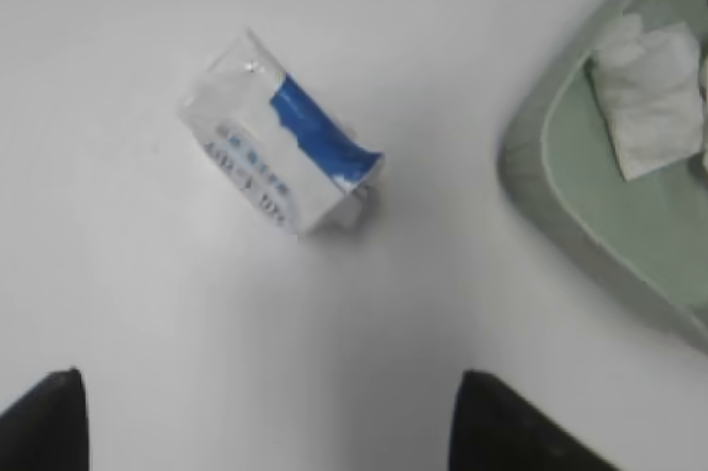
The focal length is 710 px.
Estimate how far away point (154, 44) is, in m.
0.343
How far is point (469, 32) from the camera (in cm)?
33.5
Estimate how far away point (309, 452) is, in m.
0.341
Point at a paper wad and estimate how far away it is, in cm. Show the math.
Position in the image: (646, 113)
Endpoints: (627, 13), (678, 161)
Apparent span = √((678 - 627)² + (161 - 13)²) = 157 px
Real span ≈ 6.8 cm
Depth = focal length · real span / apparent span = 710 · 6.8 / 157 = 30.8 cm
